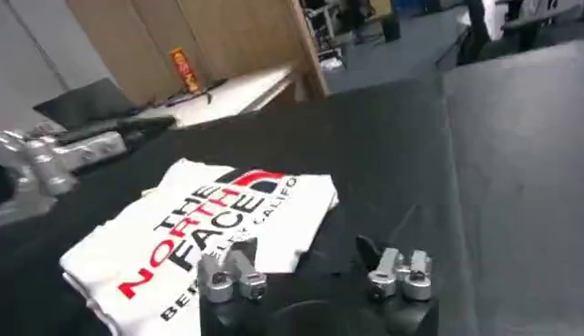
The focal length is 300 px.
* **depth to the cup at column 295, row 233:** not visible
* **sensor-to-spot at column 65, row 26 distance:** 2095 millimetres
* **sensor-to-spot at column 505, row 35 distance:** 1196 millimetres
